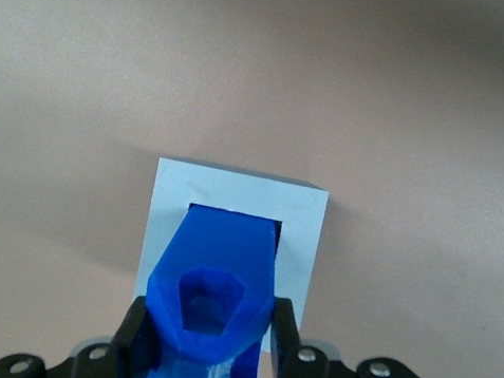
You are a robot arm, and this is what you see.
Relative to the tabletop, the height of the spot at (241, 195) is 3.3 inches.
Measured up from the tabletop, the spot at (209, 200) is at 3.3 inches.
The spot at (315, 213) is 3.4 inches above the tabletop.
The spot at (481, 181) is 0.0 inches above the tabletop.
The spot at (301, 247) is 3.4 inches above the tabletop.
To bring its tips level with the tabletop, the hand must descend 5.4 inches.
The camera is 11.4 inches above the tabletop.
